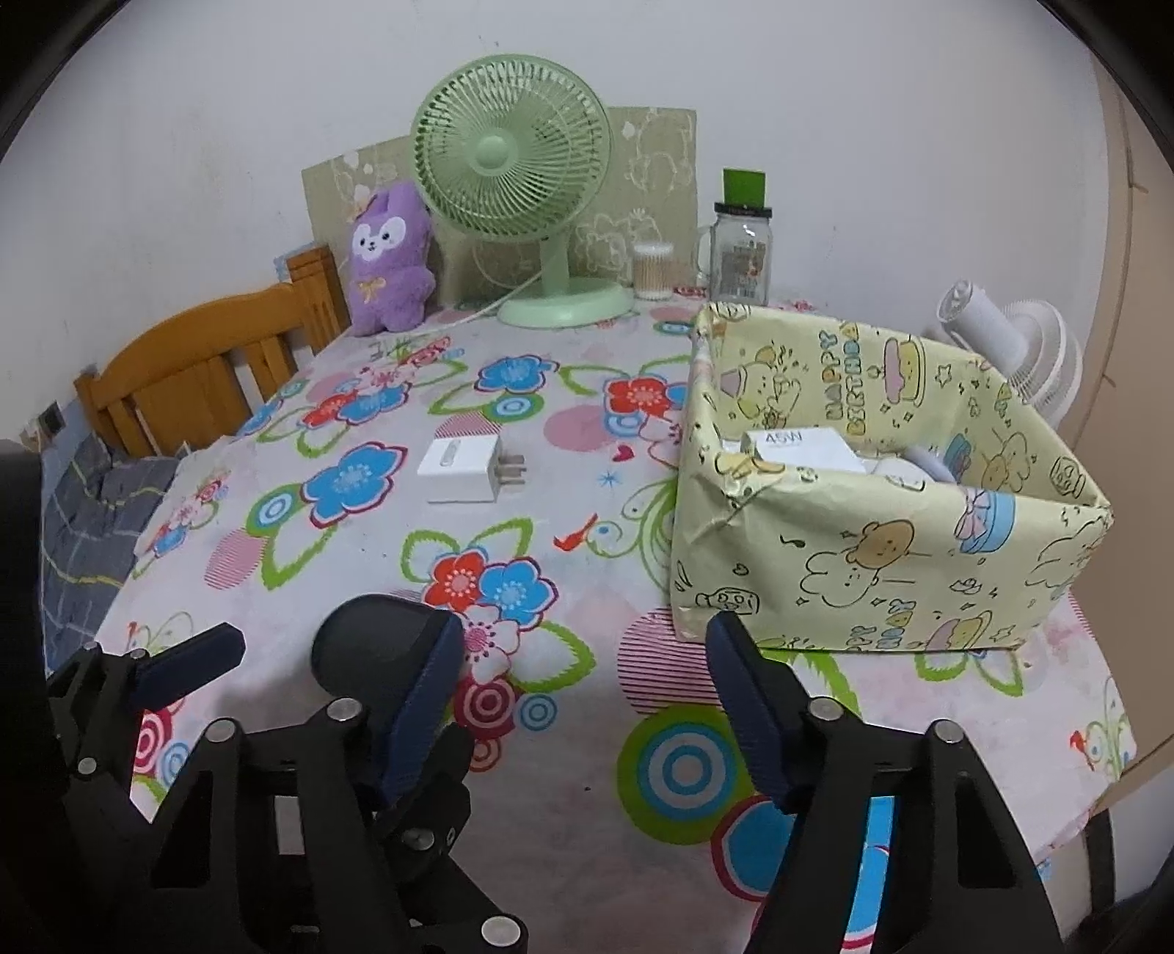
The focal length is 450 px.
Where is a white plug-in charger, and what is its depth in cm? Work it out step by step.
Pixel: (458, 468)
Edge pixels: (417, 469), (524, 467)
Span in the image = sqrt((524 - 417)^2 + (469 - 467)^2) = 107 px
Physical span ≈ 6.6 cm
Distance = focal length * physical span / span in the image = 450 * 6.6 / 107 = 27.8 cm
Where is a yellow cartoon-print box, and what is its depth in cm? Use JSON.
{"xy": [821, 558], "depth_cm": 12.8}
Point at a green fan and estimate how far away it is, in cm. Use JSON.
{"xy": [511, 137], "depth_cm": 31.6}
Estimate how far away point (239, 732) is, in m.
0.062
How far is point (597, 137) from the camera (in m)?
0.324
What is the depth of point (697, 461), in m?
0.128
